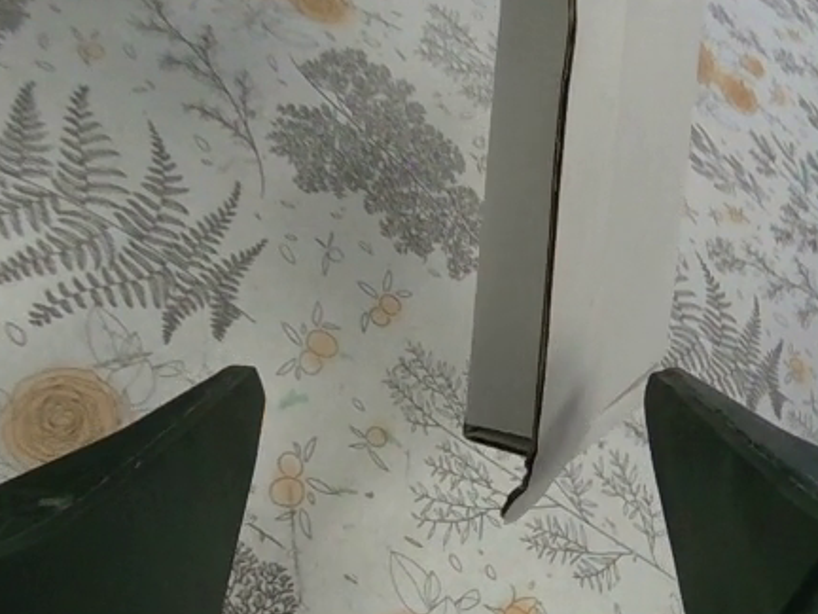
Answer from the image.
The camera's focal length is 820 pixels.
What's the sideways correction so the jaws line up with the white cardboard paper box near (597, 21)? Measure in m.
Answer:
right by 0.027 meters
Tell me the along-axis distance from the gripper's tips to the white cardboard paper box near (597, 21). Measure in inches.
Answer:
about 2.2 inches
